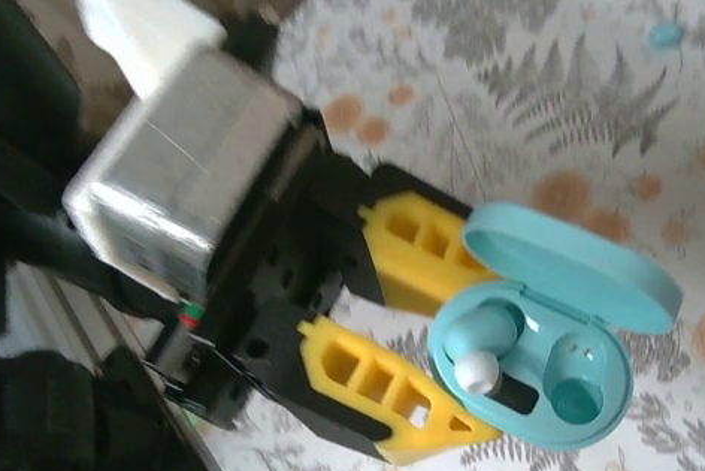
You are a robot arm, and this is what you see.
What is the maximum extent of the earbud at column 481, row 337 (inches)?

Roughly 1.0 in at its longest.

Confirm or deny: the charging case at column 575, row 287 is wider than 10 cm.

no

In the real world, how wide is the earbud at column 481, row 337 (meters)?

That'd be about 0.017 m.

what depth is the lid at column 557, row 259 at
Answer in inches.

Somewhere near 5.5 in.

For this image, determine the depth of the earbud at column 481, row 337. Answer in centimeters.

That's 16.2 cm.

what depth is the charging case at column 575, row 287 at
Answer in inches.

6.0 in.

